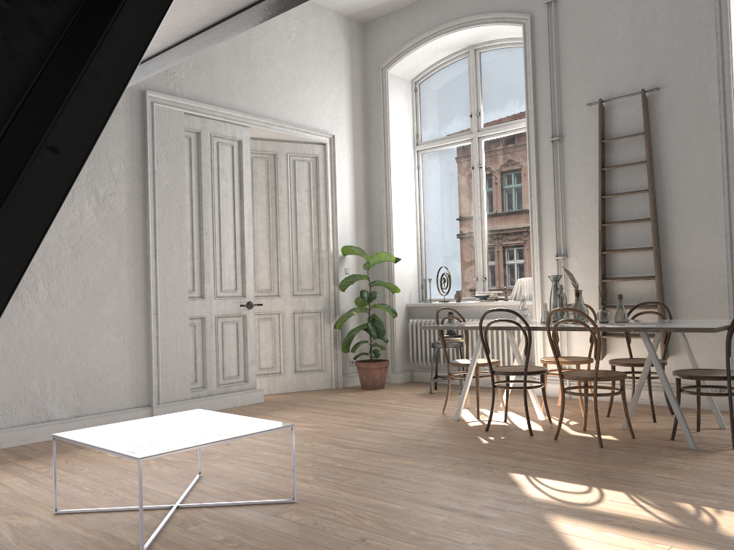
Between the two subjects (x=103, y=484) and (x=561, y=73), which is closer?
(x=103, y=484)

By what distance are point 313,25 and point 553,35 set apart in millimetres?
2687

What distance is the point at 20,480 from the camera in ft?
12.6

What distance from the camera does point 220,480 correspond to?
3.70m

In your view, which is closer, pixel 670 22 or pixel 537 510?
pixel 537 510

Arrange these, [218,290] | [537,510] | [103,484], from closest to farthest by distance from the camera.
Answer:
[537,510] → [103,484] → [218,290]

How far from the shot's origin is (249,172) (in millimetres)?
6622

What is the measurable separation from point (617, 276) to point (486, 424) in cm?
199

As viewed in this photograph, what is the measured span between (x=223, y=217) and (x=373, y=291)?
1.85 metres

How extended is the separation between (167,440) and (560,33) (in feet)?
17.6

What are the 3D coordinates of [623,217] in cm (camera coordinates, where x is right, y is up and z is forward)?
(234, 53, 589)

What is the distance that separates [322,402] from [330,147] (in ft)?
9.70

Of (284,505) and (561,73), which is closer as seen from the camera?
(284,505)

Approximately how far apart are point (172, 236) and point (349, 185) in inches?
98.4

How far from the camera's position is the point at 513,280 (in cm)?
720

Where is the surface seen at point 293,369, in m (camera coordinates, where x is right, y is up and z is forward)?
(-0.82, -1.05, 7.16)

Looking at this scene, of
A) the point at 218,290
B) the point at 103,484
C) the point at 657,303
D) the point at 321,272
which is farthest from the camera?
the point at 321,272

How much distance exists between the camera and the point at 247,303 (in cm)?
651

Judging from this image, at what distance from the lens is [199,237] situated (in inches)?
242

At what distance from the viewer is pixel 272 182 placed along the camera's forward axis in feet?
23.6

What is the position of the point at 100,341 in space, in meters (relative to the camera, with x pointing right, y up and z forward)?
(-2.21, -0.55, 5.35)

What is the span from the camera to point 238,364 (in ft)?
21.1

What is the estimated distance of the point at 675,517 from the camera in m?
2.87
